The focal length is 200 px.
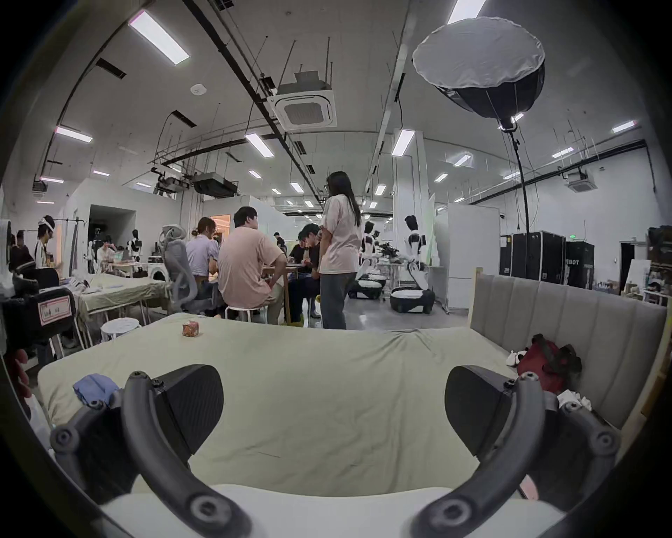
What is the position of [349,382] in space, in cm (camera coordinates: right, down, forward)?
(4.7, 38.6, 61.0)

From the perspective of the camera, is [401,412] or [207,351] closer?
[401,412]

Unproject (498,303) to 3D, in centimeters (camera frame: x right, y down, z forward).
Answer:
(86.2, 18.0, 82.0)

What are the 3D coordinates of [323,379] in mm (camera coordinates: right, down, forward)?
(-42, 383, 624)

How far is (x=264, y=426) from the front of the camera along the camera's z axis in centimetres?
39.0

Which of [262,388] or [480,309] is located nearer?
[262,388]

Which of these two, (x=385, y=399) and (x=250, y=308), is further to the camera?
(x=250, y=308)

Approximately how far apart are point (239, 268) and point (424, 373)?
1414 millimetres

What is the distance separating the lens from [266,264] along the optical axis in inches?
60.33

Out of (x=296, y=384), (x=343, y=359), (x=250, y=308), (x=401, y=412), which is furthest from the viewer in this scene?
(x=250, y=308)

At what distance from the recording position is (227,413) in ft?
1.343

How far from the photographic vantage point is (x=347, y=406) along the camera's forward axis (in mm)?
490

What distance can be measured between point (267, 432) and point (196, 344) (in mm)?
655

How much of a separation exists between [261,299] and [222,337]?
623 millimetres

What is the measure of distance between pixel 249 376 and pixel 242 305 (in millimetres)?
1005

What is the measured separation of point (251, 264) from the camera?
1.473 m

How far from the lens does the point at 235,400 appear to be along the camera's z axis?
0.468m

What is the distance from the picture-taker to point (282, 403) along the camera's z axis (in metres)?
0.492

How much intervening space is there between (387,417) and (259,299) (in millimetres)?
1313

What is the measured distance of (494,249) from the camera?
248.5cm

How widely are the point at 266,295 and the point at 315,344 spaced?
0.772 m

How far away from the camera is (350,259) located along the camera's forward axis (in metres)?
1.451

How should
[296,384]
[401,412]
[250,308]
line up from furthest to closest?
[250,308], [296,384], [401,412]
